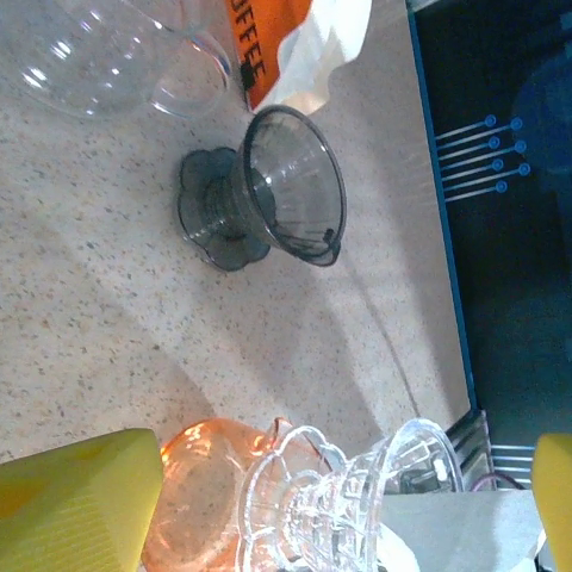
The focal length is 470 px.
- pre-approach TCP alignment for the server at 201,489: 9.5 centimeters left, 18.7 centimeters down
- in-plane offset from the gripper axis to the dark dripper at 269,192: 5.9 centimeters left, 2.6 centimeters down
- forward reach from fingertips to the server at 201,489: 14.2 centimeters
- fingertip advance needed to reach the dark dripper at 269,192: 28.4 centimeters
